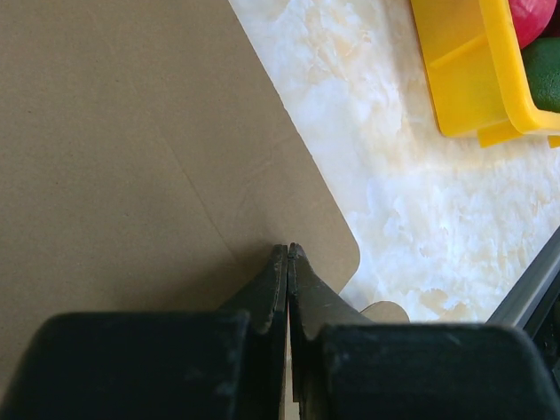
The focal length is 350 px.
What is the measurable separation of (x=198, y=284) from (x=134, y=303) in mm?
23

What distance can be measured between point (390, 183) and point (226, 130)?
0.362 feet

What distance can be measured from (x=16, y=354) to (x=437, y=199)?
23.3 centimetres

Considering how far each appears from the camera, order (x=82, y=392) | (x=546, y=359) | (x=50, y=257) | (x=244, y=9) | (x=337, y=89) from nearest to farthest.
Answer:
(x=82, y=392), (x=50, y=257), (x=244, y=9), (x=337, y=89), (x=546, y=359)

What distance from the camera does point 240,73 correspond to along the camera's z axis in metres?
0.157

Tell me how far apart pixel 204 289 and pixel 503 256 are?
0.252m

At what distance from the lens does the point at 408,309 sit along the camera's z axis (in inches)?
7.86

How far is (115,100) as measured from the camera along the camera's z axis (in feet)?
0.412

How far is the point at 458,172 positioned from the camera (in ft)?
0.840

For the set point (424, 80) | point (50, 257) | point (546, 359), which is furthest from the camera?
point (546, 359)

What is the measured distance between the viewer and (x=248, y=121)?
0.155m

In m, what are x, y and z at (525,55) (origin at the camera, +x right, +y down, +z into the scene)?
(0.181, -0.114, 0.249)

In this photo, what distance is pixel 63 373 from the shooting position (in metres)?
0.031

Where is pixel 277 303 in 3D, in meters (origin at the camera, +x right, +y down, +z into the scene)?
(-0.001, 0.023, 0.086)

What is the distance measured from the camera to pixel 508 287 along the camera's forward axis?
0.269 meters

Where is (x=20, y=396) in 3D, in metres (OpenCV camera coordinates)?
(-0.023, 0.016, 0.031)

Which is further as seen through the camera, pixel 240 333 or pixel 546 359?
pixel 546 359

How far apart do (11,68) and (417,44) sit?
0.820 feet

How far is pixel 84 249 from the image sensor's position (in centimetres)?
11.3

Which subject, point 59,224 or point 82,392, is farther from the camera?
point 59,224

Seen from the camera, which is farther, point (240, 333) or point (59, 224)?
point (59, 224)

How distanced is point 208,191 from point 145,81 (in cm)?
4.8

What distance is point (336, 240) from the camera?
0.569 ft
